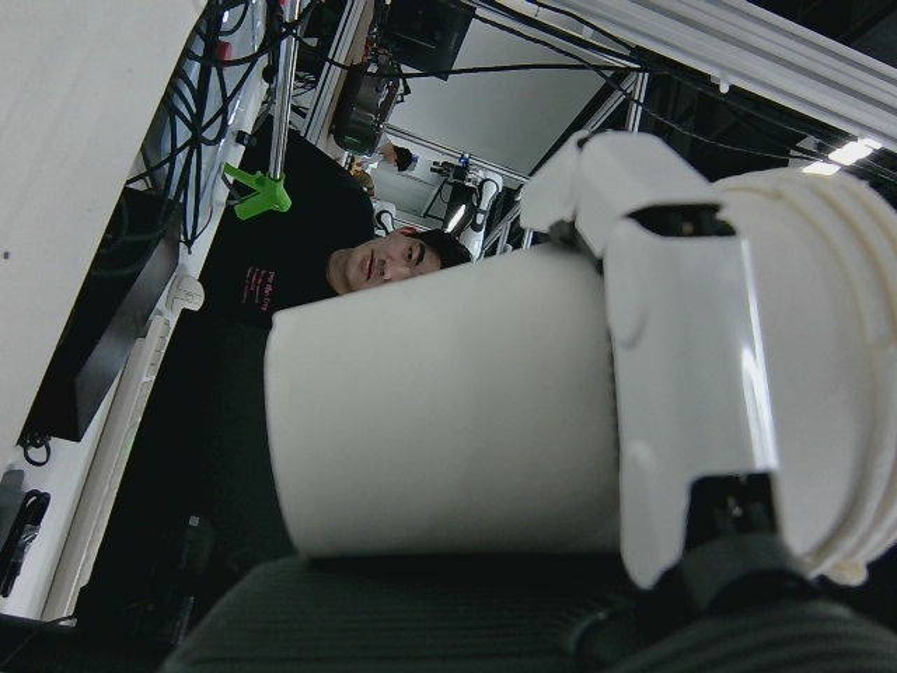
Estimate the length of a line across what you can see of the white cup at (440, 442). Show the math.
True size ≈ 5.2 cm
Opposite edges: (437, 273), (443, 552)
Size in pixels = √((443 − 437)² + (552 − 273)²) = 279 px
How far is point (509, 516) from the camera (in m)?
0.109
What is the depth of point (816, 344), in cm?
10.3
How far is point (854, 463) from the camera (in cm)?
10.8
